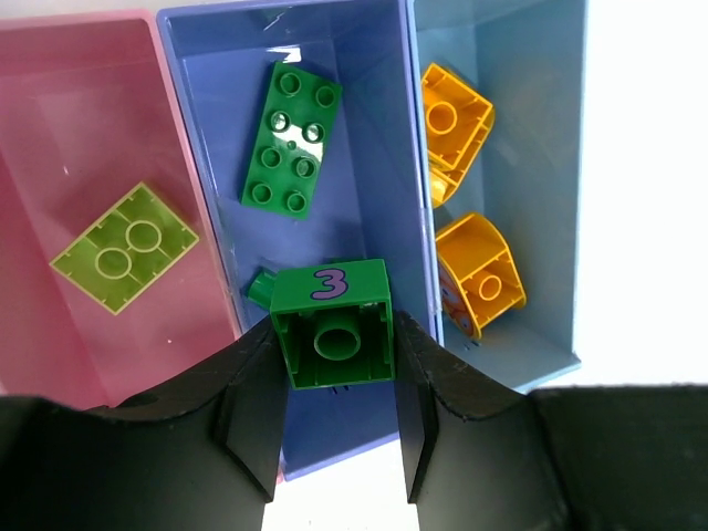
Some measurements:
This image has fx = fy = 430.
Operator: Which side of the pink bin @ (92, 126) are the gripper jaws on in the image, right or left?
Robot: right
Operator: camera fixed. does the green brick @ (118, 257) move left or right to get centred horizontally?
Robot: right
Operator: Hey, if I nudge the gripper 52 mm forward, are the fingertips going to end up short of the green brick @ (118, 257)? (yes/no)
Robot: no
